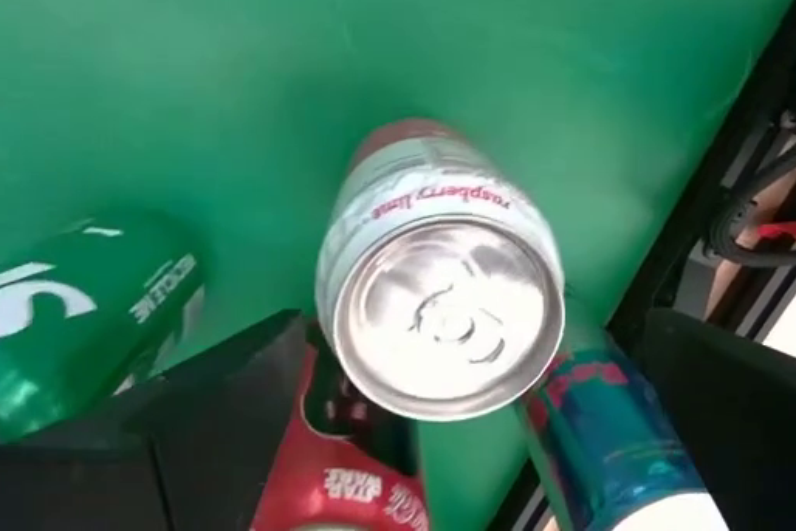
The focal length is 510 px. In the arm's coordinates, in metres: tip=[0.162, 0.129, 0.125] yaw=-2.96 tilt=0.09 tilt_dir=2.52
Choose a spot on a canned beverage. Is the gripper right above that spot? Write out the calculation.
Canned beverage: pixel (439, 290)
Where the gripper would land: (481, 311)
Error right in the image ≈ -0.009 m
Error up in the image ≈ 0.006 m
Image right, in the arm's axes = (cos(yaw), sin(yaw)) = (cos(-2.96), sin(-2.96)) = (-0.984, -0.181)
Image up, in the arm's axes = (-sin(yaw), cos(yaw)) = (0.181, -0.984)
Move = error right * image right + error up * image up = -0.009 * (-0.984, -0.181) + 0.006 * (0.181, -0.984) = (0.010, -0.004) m
Goal = tip + move = (0.162, 0.129) + (0.010, -0.004) = (0.172, 0.125) m
Distance to move = sqrt(0.010^2 + (-0.004)^2) = 0.011 m
Lined up (within 0.02 m)? 0.011 < 0.02, so yes
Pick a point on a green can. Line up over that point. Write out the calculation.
Green can: pixel (67, 319)
Where the gripper would land: (481, 311)
Error right in the image ≈ -0.113 m
Error up in the image ≈ -0.016 m
Image right, in the arm's axes = (cos(yaw), sin(yaw)) = (cos(-2.96), sin(-2.96)) = (-0.984, -0.181)
Image up, in the arm's axes = (-sin(yaw), cos(yaw)) = (0.181, -0.984)
Move = error right * image right + error up * image up = -0.113 * (-0.984, -0.181) + (-0.016) * (0.181, -0.984) = (0.108, 0.036) m
Goal = tip + move = (0.162, 0.129) + (0.108, 0.036) = (0.270, 0.165) m
Distance to move = sqrt(0.108^2 + 0.036^2) = 0.114 m
Lined up to begin with (within 0.02 m)? 0.114 >= 0.02, so no
